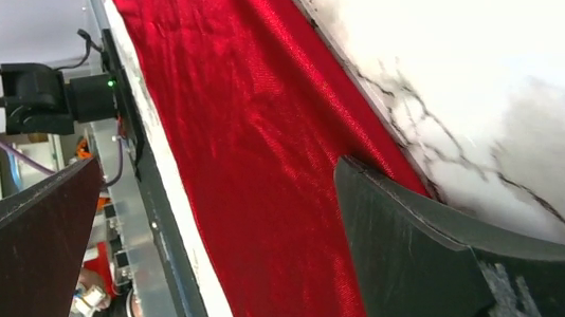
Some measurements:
Centering the tool tip on the red fabric seen at (259, 108) calls for a sideways translation of 2 centimetres right.
The scene depth at the red fabric seen at (259, 108) is 20 centimetres.
